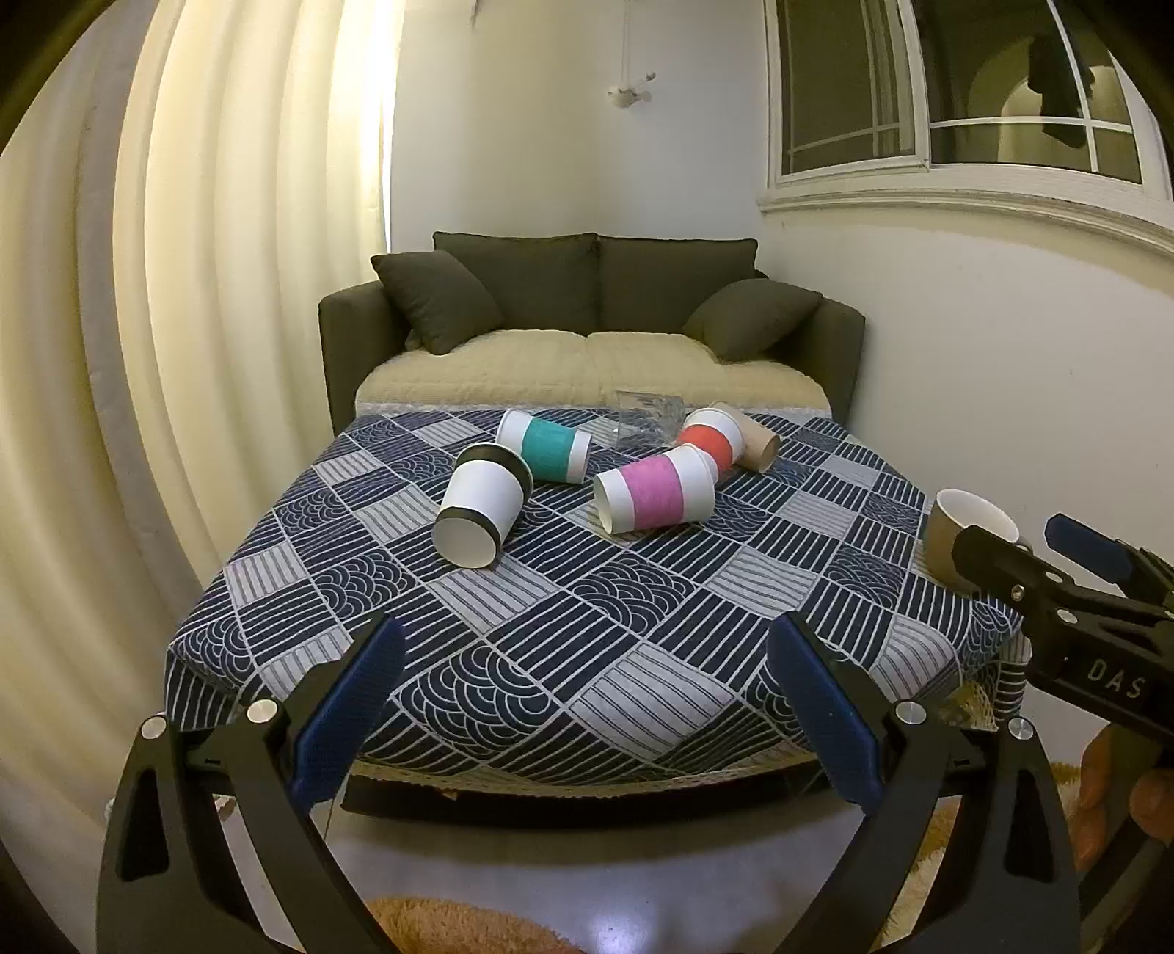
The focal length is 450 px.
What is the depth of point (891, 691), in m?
0.268
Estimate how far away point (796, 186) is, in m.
1.115
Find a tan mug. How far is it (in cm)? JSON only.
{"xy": [955, 505], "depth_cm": 34.2}
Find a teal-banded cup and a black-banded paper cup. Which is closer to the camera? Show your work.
Teal-banded cup: at (552, 448), depth ~ 45.1 cm
Black-banded paper cup: at (491, 481), depth ~ 36.4 cm
Compare the depths: 36.4 < 45.1
Closer: black-banded paper cup
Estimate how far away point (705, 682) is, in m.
0.260
